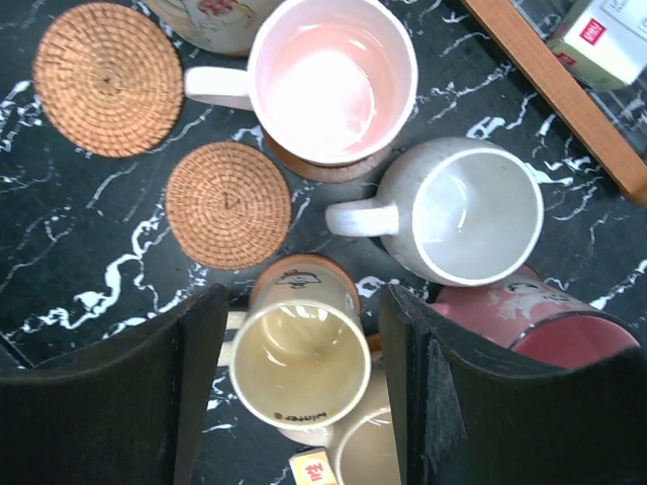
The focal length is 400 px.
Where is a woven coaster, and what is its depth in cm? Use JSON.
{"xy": [106, 68], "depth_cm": 28.6}
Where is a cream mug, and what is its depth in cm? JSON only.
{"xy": [297, 358], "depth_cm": 32.1}
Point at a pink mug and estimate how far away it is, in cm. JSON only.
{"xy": [529, 317], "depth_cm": 20.8}
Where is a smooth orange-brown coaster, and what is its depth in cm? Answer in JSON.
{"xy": [308, 171], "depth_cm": 29.8}
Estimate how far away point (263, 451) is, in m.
0.351
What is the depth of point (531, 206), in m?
0.229
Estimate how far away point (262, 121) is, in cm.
20.7
